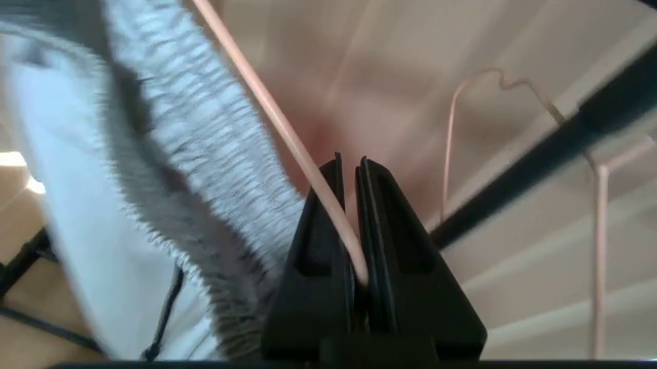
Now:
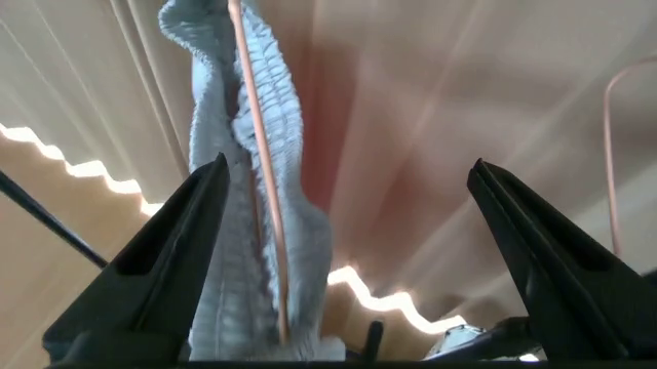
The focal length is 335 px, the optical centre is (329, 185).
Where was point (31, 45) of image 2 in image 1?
out of view
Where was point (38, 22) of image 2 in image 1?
out of view
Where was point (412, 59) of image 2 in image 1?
[316, 44]
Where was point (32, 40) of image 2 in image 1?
out of view
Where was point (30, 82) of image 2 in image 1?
out of view
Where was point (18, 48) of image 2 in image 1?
out of view
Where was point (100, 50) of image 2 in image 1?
out of view
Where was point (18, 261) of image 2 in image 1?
out of view
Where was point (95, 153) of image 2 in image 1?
out of view
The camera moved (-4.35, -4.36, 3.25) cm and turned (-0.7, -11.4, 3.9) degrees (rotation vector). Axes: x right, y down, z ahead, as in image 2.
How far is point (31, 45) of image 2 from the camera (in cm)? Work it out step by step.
Same point in image 1: out of view, so can't triangulate
Depth by eye ≈ 57.8 cm
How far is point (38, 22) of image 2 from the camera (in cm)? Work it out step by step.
Same point in image 1: out of view, so can't triangulate
Depth by eye ≈ 53.1 cm
